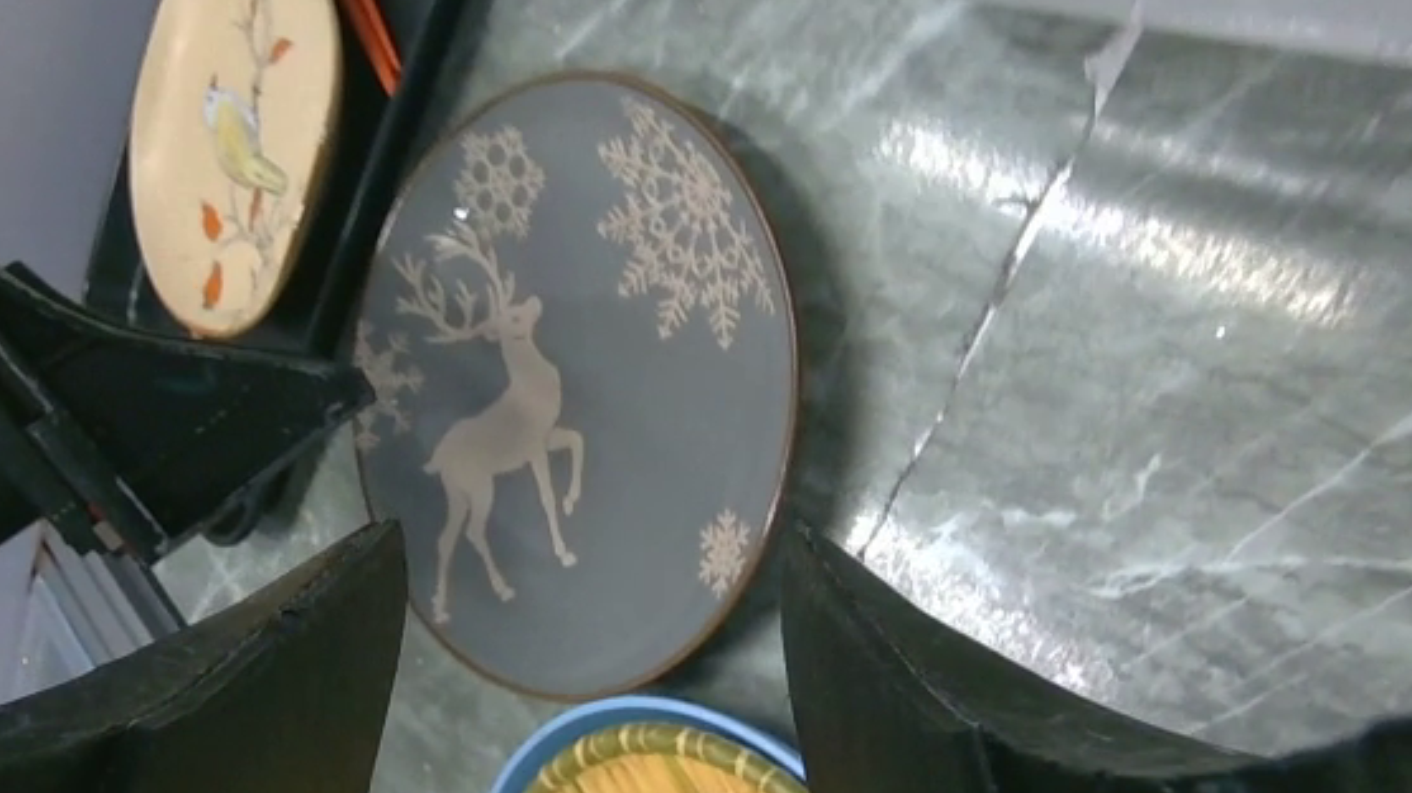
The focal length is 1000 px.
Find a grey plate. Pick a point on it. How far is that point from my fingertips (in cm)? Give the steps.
Where the fingertips would meet: at (586, 549), depth ≈ 14.9 cm
Grey plate: at (579, 328), depth ≈ 35.1 cm
Forward = object depth - fingertip depth = 35.1 - 14.9 = 20.2 cm
Right of the fingertips ≈ -1.0 cm
Down from the fingertips ≈ -5.3 cm
Straight-line distance = sqrt(forward^2 + right^2 + down^2) = sqrt(20.2^2 + (-1.0)^2 + (-5.3)^2) = 20.9 cm
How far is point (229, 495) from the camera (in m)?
0.30
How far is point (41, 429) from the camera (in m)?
0.27
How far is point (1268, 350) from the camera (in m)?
0.22
